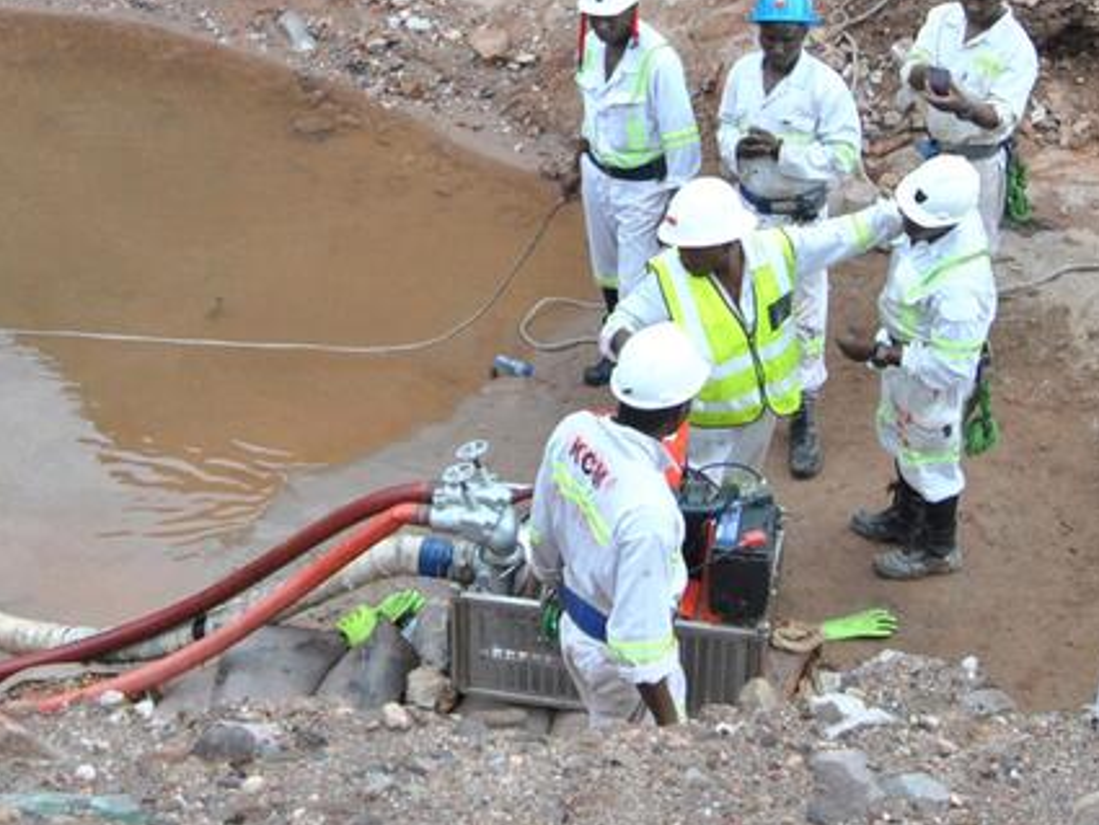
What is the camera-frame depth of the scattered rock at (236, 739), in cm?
494.9
